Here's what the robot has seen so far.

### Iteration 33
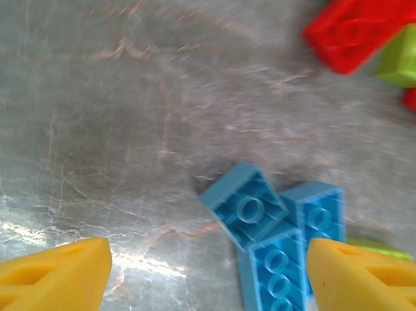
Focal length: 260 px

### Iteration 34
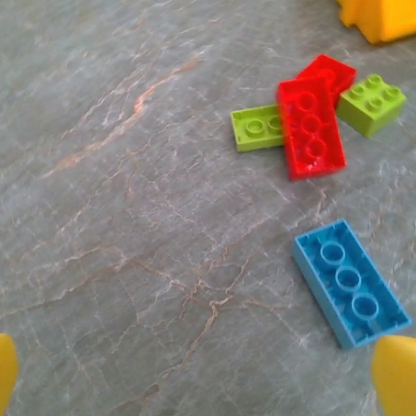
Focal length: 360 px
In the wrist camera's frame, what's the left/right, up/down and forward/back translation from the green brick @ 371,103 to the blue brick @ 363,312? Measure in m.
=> 0.033m left; 0.128m down; 0.055m back.
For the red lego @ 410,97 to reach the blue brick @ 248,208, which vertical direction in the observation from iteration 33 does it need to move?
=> Down.
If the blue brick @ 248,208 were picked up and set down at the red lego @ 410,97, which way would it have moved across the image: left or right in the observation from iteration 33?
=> Right.
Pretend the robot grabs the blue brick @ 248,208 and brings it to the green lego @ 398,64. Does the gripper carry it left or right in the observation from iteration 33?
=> Right.
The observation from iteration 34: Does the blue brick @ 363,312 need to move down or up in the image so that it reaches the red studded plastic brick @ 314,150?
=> Up.
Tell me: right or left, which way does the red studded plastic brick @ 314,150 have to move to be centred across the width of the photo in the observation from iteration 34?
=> Left.
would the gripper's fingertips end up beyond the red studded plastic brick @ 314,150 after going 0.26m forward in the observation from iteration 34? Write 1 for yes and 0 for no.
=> 1
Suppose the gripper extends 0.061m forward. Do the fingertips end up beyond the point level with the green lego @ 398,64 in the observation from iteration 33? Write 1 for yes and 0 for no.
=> 0
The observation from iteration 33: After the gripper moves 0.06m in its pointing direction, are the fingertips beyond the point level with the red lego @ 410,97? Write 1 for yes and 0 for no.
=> 0
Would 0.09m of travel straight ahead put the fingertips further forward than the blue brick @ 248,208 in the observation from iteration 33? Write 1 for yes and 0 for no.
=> 1
